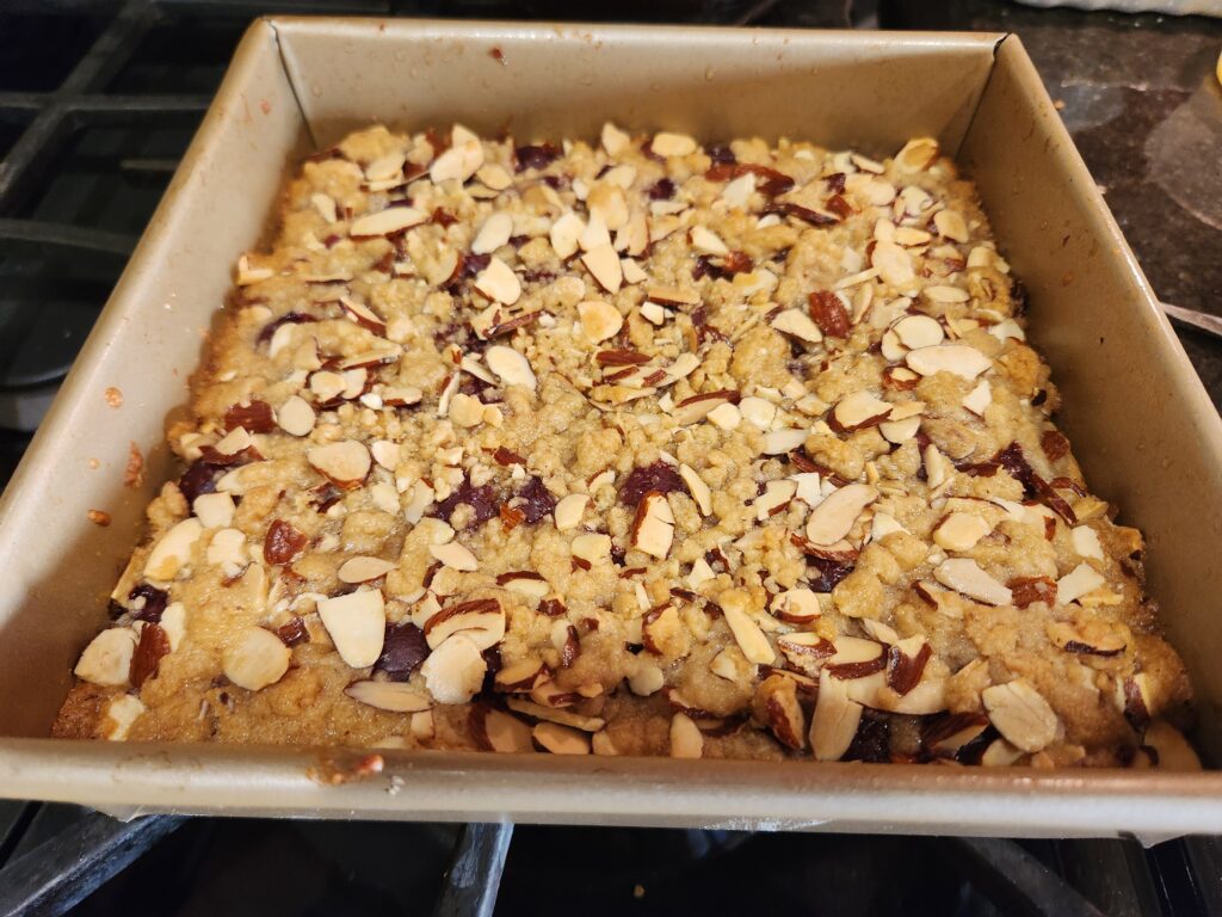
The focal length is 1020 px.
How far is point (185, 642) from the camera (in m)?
0.22
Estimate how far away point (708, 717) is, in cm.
21.3
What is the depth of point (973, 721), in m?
0.21
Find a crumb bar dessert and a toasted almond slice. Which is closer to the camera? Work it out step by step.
Crumb bar dessert: at (635, 474), depth ≈ 24.2 cm
Toasted almond slice: at (833, 719), depth ≈ 20.9 cm
Depths: 20.9 < 24.2
Answer: toasted almond slice
